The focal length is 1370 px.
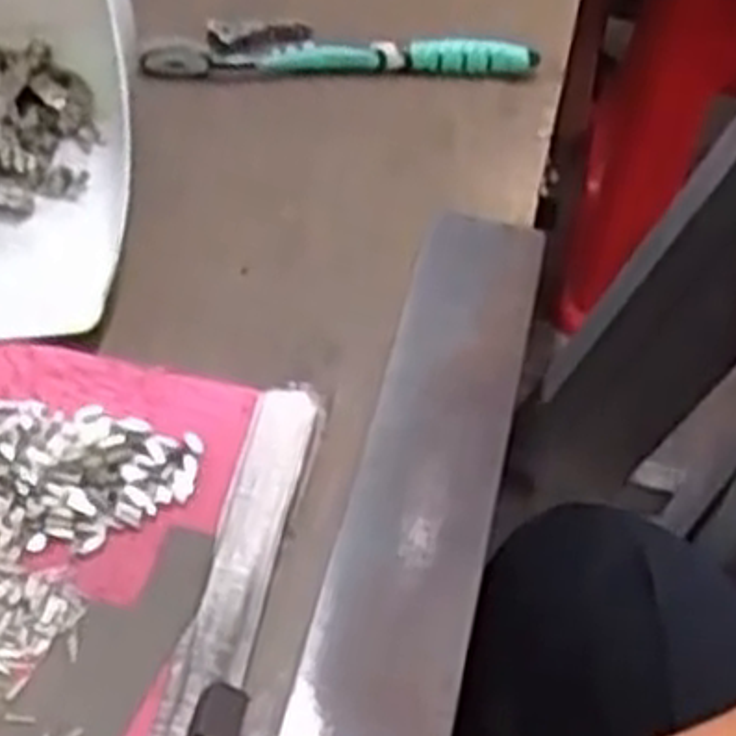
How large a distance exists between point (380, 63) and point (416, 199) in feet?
0.320

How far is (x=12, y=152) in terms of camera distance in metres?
0.563

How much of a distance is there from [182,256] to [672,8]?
873mm

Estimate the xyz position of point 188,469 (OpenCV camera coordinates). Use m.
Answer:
(-0.060, 0.034, 0.463)

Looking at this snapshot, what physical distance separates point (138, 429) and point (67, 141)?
17.1cm

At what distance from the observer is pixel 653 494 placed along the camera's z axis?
117.0cm

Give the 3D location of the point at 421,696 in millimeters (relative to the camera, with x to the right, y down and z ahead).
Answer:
(16, 98, 421)

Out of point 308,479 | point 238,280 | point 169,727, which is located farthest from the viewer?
point 238,280

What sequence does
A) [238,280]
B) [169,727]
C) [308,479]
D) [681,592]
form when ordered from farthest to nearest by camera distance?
1. [681,592]
2. [238,280]
3. [308,479]
4. [169,727]

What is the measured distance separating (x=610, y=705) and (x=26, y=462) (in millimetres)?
355

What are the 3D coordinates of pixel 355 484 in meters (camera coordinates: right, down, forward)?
(-0.005, 0.040, 0.484)

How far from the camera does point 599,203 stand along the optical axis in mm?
1481

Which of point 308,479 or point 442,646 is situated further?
point 308,479

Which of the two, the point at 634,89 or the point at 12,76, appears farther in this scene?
the point at 634,89

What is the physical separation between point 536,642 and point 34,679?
0.332 metres

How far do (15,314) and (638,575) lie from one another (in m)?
0.338

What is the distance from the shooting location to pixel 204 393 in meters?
0.494

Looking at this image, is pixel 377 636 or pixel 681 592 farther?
pixel 681 592

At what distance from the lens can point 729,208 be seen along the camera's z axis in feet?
2.852

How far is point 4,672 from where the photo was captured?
16.34 inches

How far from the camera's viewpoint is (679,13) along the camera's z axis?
4.217 ft

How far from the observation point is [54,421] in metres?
0.475

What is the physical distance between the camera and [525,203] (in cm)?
59.6
